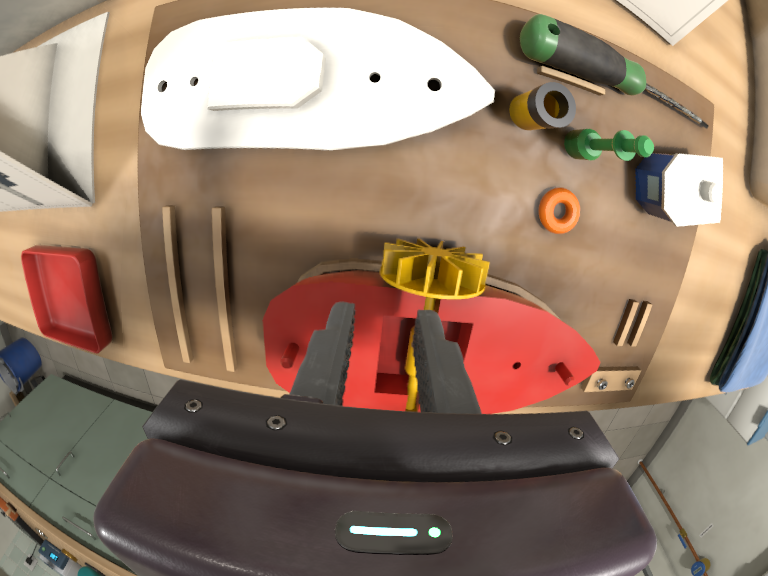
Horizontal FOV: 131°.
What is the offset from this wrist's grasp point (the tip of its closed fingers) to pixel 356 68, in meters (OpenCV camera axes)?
(-0.017, -0.149, 0.007)

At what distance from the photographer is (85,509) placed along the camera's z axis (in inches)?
27.02

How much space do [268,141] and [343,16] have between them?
9.3cm

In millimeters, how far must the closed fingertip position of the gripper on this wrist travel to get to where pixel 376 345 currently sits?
47

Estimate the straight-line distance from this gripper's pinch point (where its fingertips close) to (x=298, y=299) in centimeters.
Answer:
6.1

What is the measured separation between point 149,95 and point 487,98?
0.23 metres

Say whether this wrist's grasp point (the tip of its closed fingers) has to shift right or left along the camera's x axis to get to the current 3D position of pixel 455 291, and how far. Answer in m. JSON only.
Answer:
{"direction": "right", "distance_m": 0.037}

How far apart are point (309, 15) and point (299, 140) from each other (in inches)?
3.33

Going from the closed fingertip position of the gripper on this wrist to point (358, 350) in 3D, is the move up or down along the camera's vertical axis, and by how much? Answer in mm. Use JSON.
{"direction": "down", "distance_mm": 22}

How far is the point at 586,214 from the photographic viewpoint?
0.22 metres

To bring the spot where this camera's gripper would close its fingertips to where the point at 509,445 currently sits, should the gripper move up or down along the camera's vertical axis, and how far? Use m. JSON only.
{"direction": "down", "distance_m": 0.017}

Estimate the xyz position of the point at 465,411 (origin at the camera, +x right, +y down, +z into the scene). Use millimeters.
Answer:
(24, 37, 93)

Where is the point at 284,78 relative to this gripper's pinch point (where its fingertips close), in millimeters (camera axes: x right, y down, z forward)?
(-58, -139, -1)

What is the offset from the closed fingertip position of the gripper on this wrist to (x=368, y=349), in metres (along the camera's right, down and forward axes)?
(-0.010, 0.021, 0.045)

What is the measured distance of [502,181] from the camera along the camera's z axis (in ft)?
0.69

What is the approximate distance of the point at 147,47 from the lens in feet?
0.55

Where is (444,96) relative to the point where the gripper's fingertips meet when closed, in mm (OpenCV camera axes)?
(36, -133, 14)

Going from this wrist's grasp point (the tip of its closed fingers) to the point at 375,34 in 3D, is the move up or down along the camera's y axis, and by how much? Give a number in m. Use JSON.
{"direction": "up", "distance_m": 0.171}

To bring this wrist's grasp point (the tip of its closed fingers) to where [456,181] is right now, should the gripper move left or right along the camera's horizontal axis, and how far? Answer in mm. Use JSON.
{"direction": "right", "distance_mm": 48}

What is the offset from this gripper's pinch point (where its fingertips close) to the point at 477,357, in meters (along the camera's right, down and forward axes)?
(0.061, 0.028, 0.047)
